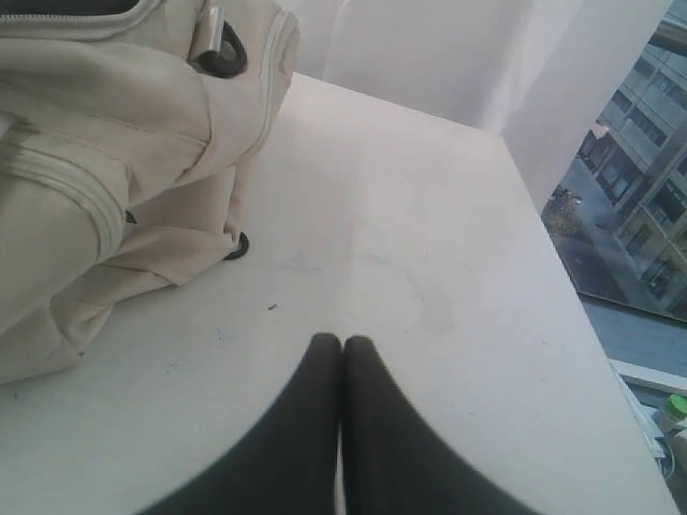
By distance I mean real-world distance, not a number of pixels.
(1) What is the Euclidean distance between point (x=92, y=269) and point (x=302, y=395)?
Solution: About 27.2 cm.
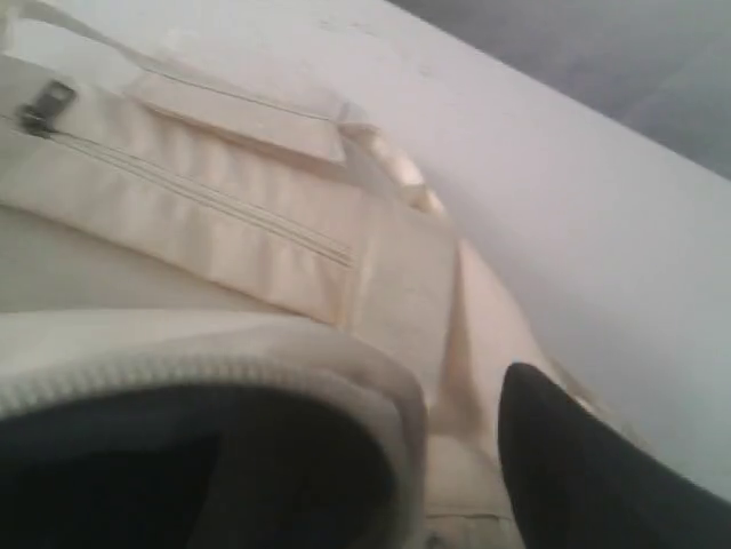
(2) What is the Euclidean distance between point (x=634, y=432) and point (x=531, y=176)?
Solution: About 16.9 cm.
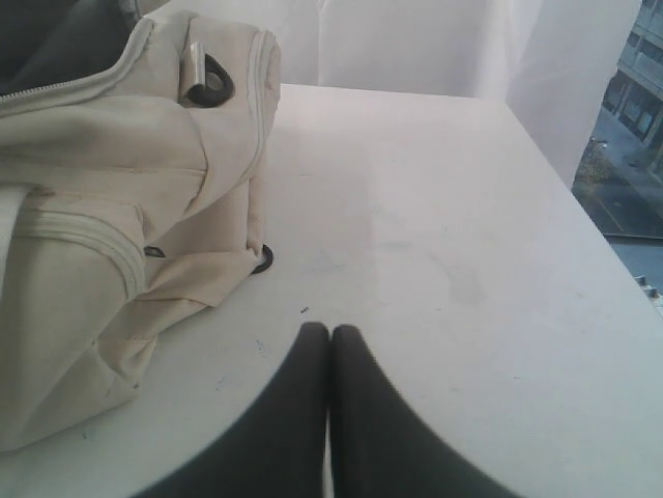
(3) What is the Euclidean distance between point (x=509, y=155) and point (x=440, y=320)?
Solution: About 28.6 cm.
